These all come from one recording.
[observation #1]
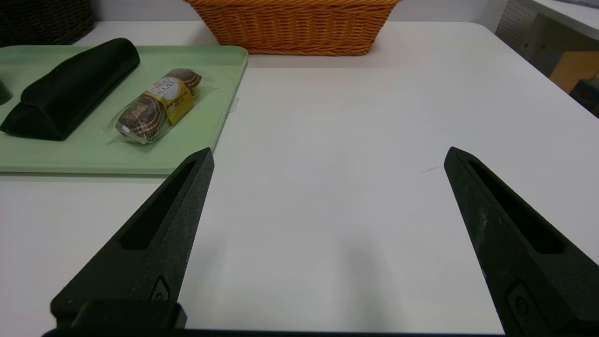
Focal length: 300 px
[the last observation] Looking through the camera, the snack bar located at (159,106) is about 295 mm away.
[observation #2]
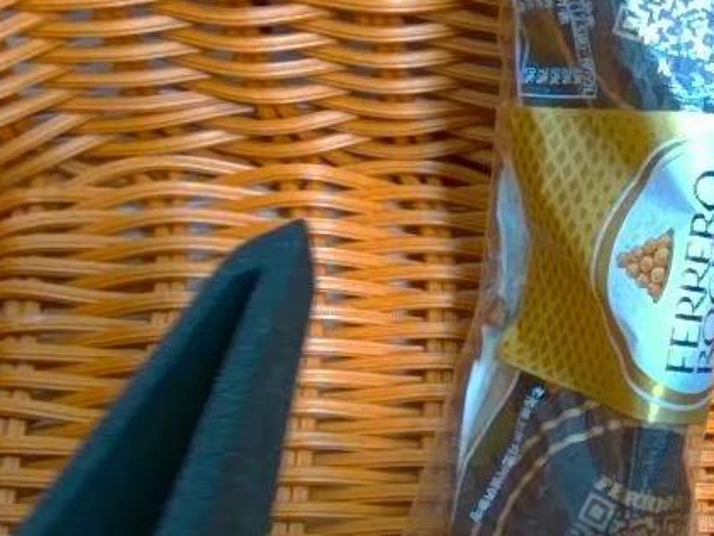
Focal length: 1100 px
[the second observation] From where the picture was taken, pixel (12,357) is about 203 mm away.
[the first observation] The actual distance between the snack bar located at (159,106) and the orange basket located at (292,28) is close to 221 mm.
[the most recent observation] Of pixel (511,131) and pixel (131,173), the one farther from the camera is pixel (131,173).
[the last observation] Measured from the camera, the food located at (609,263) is 151 mm away.
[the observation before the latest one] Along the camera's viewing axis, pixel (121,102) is 355 mm out.
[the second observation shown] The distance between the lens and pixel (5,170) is 215 mm.
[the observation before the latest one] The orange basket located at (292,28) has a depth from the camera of 418 mm.
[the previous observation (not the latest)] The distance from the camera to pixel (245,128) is 318 mm.
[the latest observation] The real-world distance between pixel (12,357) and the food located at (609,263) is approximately 109 mm.
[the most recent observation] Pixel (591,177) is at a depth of 154 mm.
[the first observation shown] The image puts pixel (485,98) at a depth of 361 mm.
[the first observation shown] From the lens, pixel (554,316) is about 63 mm away.
